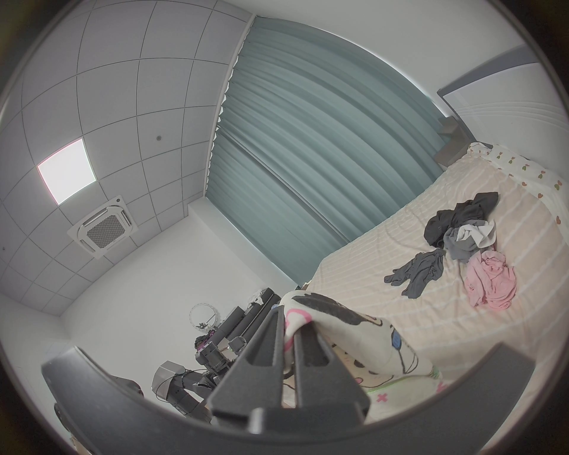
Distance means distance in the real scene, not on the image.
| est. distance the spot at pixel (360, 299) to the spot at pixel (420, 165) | 1.29 m. |
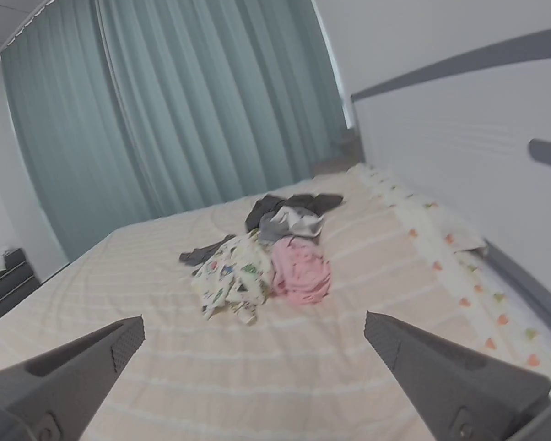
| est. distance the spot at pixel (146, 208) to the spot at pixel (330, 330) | 1.95 m. |
